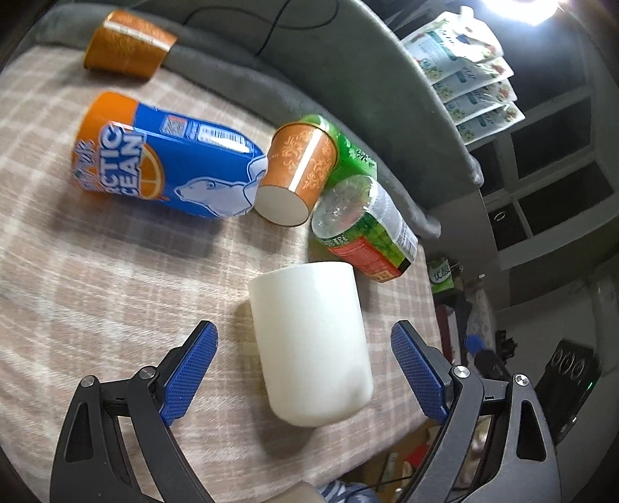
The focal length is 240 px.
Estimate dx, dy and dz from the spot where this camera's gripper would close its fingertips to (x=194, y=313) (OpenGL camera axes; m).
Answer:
(-0.072, -0.002, -0.010)

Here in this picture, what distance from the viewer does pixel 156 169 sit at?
0.10m

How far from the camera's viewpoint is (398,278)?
0.36m

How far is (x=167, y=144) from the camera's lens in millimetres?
101

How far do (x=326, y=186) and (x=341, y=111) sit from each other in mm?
134

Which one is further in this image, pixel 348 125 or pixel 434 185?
pixel 434 185

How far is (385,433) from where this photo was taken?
0.722 feet

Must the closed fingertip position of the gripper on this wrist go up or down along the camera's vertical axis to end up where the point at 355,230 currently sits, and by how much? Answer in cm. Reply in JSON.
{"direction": "up", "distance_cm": 5.7}

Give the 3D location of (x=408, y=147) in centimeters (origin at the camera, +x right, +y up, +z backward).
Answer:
(17.6, 18.7, -34.7)

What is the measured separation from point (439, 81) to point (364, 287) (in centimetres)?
42.9

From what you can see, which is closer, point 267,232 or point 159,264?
point 159,264

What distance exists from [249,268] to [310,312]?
0.256ft

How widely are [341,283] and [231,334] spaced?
83 millimetres

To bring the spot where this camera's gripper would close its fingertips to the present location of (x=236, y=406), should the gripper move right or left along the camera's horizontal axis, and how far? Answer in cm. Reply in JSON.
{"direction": "left", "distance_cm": 4.6}

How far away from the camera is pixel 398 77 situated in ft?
0.77

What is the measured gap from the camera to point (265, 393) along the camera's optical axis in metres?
0.15

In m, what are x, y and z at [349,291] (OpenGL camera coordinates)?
(0.026, -0.020, -0.140)

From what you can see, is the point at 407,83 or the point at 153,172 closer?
the point at 153,172

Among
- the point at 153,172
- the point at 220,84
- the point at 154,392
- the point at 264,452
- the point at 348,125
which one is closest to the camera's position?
the point at 154,392

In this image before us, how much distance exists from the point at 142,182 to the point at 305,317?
0.12 meters

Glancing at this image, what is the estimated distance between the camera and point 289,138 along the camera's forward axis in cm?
19.3

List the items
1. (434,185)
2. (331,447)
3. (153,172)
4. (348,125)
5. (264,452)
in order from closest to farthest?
(153,172), (264,452), (331,447), (348,125), (434,185)

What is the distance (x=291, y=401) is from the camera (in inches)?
4.56

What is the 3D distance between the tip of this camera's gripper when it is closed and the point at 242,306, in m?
0.06

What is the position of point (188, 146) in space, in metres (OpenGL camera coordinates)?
(-0.064, 0.060, -0.108)

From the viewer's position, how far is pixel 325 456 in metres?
0.16

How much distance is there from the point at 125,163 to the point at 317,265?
0.12 metres
